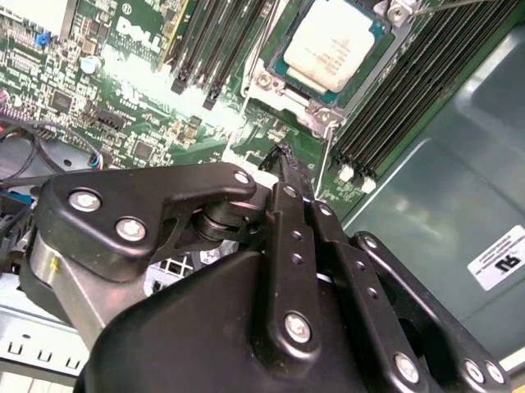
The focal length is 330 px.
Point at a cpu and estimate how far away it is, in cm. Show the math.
Position in the image: (332, 46)
Edges: (301, 23), (361, 63)
Size in the image = √((361 − 301)² + (63 − 23)²) = 72 px
Physical size ≈ 4.3 cm
Depth = focal length × physical size ÷ size in the image = 330 × 4.3 ÷ 72 = 19.7 cm
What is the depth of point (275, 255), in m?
0.08
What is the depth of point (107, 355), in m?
0.05
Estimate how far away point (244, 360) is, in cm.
6.1
